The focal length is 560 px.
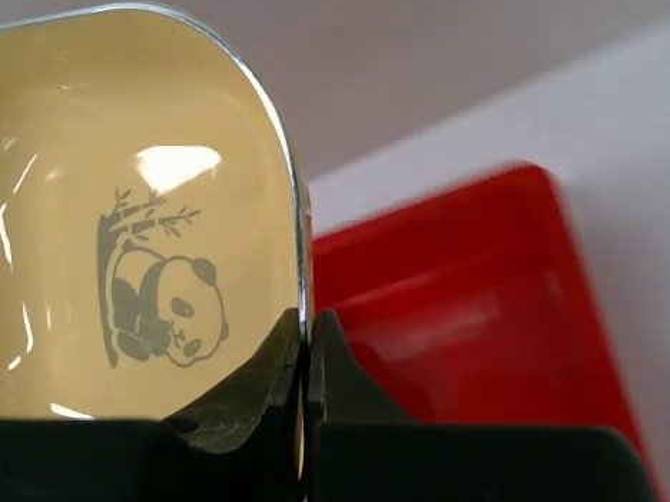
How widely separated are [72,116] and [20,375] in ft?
0.304

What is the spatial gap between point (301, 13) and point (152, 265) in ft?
0.699

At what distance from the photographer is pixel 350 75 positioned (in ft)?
1.263

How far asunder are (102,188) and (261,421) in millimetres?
139

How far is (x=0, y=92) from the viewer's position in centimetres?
18.0

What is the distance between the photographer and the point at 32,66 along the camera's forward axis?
175mm

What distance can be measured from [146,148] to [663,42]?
1.153 feet

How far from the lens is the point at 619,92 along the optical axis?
372 millimetres

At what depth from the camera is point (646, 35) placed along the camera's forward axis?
37.6cm

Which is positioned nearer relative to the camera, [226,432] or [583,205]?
[226,432]

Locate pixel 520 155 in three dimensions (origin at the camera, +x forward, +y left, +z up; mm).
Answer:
(394, -130, 67)

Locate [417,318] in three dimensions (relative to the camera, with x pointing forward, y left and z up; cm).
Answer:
(38.8, -5.7, -4.6)

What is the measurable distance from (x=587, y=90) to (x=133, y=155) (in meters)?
0.322

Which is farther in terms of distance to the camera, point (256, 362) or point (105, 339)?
point (105, 339)

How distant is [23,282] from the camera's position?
7.78 inches

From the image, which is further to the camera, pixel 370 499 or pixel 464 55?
pixel 464 55

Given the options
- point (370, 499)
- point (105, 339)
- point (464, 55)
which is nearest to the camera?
point (370, 499)

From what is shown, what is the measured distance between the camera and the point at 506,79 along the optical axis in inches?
16.10

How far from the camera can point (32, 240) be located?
0.197 meters

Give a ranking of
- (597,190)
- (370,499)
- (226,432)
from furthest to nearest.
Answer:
(597,190), (226,432), (370,499)

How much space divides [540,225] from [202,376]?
0.211m

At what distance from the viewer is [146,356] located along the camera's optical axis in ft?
0.607

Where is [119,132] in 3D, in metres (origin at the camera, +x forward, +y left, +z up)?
(0.185, 0.071, 0.039)
